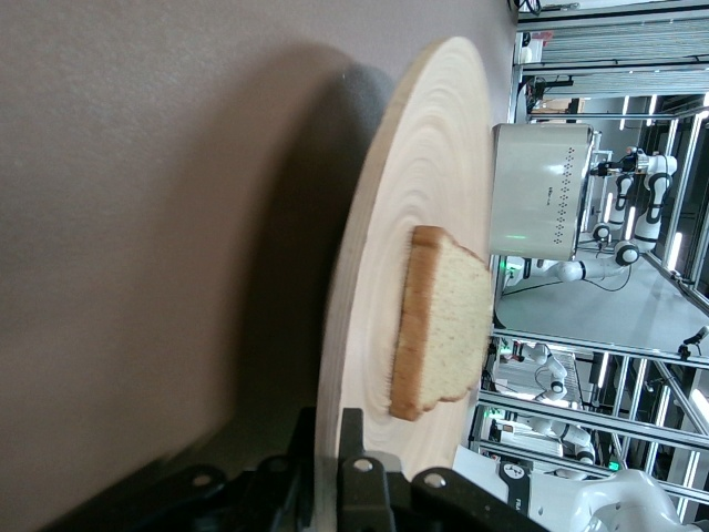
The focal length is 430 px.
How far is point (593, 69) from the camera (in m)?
1.687
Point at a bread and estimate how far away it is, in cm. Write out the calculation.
Location: (447, 309)
Edges: (433, 408), (456, 243)
Size in the image = √((456 − 433)² + (408 − 243)²) = 167 px
Real size ≈ 8.8 cm
Depth = focal length × real size ÷ size in the image = 430 × 8.8 ÷ 167 = 22.7 cm
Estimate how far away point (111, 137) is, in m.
0.094
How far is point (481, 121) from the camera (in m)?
0.277
